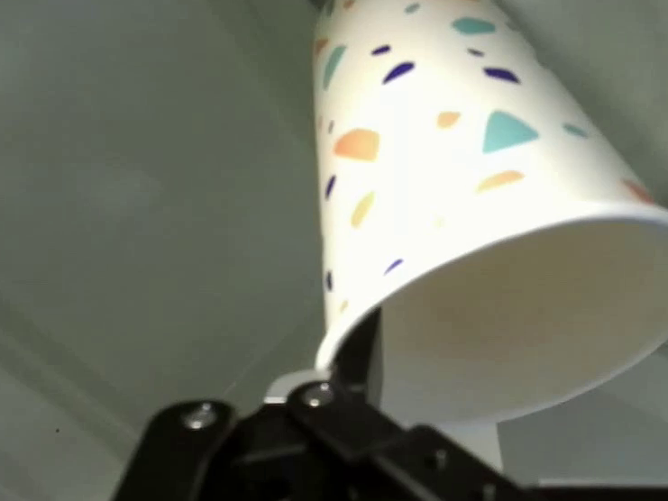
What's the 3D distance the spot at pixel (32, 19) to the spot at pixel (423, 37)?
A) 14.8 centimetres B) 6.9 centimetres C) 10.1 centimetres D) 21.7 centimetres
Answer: D
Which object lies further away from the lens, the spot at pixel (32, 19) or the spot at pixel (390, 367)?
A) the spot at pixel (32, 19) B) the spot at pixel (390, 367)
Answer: A
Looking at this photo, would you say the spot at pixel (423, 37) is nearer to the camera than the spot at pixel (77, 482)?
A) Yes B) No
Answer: A
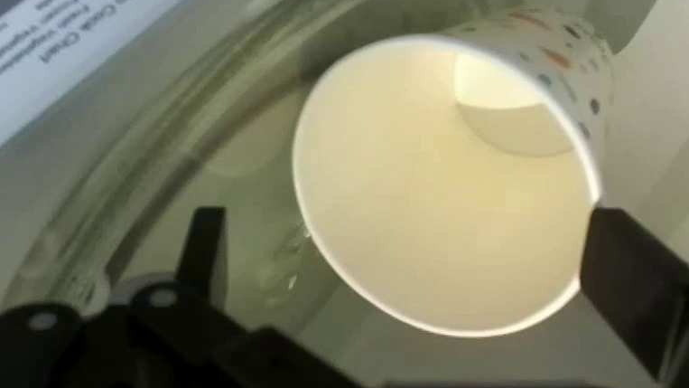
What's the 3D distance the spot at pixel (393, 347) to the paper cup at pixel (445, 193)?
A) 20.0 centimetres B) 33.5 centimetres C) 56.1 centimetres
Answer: A
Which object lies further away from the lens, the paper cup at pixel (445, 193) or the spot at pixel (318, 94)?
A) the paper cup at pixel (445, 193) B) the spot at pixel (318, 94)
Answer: A
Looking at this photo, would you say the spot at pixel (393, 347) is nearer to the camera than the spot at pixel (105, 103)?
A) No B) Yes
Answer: A
